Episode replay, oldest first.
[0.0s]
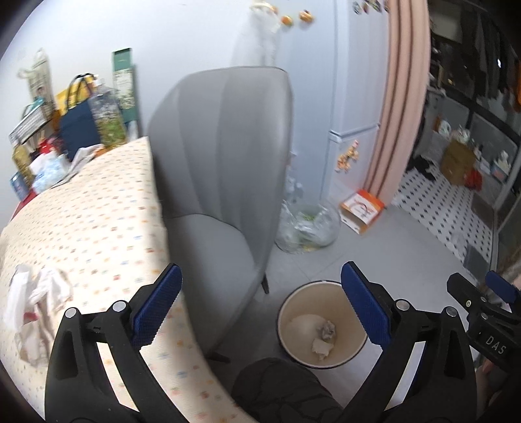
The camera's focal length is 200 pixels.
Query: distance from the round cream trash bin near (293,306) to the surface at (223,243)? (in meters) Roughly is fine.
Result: 0.28
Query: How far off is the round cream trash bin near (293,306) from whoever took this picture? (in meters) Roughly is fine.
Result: 0.54
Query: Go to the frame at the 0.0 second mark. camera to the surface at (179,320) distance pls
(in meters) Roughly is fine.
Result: 0.17
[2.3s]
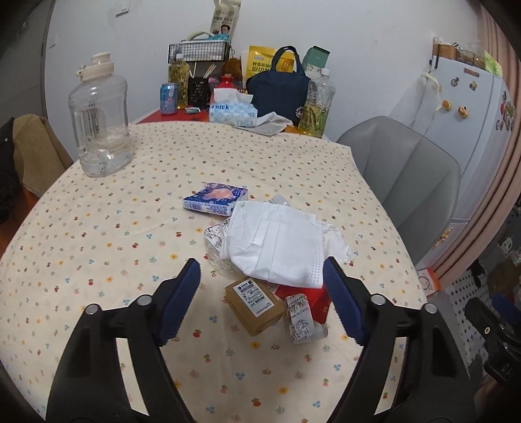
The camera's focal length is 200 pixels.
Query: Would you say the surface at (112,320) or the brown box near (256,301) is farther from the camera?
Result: brown box near (256,301)
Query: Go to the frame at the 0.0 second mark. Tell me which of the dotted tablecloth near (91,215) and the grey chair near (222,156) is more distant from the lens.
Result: grey chair
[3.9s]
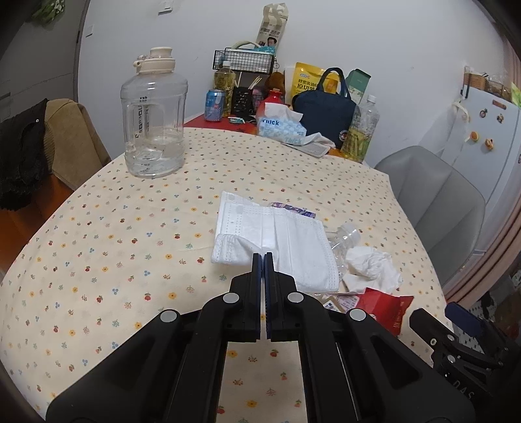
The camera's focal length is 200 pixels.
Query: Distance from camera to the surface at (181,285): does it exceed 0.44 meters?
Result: No.
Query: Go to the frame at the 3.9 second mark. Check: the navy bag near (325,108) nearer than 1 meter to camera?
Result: Yes.
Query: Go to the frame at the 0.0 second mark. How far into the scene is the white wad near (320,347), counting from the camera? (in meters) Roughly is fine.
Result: 0.53
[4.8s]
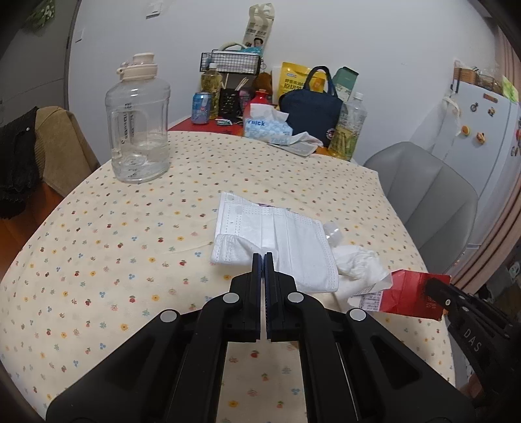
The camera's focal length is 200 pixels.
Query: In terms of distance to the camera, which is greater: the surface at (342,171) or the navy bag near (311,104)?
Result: navy bag near (311,104)
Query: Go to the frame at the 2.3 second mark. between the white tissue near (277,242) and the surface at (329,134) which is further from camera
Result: surface at (329,134)
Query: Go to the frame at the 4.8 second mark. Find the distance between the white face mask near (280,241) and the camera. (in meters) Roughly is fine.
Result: 0.15
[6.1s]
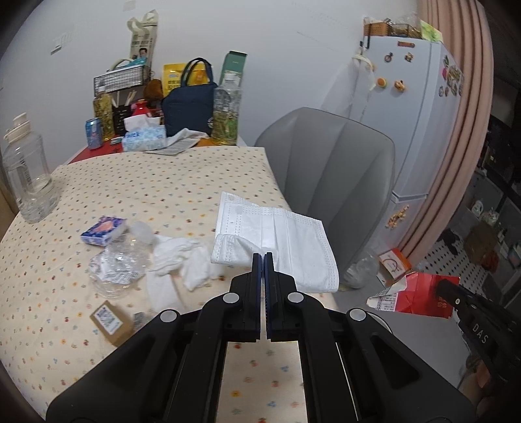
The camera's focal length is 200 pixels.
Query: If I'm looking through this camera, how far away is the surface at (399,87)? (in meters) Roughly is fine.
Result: 0.67
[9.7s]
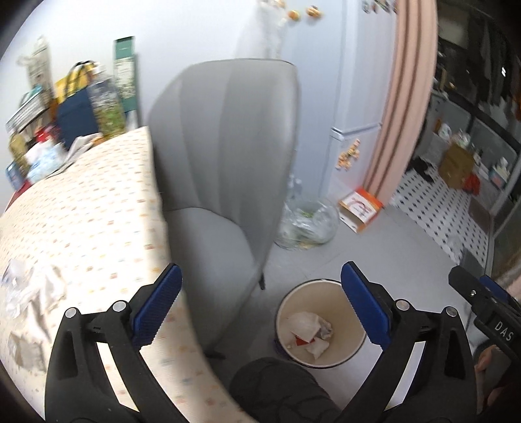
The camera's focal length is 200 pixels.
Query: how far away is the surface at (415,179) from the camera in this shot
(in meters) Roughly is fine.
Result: 1.58
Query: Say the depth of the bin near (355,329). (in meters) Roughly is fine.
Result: 0.45
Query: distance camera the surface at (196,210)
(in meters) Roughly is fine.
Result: 0.66
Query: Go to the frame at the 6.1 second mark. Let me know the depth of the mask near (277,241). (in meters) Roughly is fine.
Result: 0.15
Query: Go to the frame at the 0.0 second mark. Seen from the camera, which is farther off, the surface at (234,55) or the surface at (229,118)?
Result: surface at (234,55)
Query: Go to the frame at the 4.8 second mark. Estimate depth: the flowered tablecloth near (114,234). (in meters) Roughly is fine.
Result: 0.22
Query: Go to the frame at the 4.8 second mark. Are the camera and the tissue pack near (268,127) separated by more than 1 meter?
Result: No.
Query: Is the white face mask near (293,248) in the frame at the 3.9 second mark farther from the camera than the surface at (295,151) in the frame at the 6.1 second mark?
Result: No.
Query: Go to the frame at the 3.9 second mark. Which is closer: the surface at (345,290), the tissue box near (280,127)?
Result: surface at (345,290)
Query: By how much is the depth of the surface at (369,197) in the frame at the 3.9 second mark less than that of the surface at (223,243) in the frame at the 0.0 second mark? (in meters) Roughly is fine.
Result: 0.17
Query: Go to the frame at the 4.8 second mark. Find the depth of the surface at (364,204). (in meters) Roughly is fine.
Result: 0.40
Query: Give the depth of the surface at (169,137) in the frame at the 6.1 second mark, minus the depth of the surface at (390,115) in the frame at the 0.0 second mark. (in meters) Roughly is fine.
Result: -0.29
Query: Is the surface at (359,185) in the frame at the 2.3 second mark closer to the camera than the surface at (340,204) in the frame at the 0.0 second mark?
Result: Yes.
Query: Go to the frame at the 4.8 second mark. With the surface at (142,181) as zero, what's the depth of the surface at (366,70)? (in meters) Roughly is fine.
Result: 0.43
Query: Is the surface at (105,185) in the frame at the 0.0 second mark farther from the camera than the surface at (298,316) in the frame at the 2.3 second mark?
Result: Yes.
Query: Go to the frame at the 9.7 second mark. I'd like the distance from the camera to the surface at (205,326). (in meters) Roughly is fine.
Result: 0.40
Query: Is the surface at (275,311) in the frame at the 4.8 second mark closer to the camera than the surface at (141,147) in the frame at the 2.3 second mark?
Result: Yes.
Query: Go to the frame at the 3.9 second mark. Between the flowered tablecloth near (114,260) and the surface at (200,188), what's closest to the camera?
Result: flowered tablecloth near (114,260)
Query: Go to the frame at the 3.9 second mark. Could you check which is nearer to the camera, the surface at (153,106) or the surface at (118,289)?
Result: surface at (118,289)
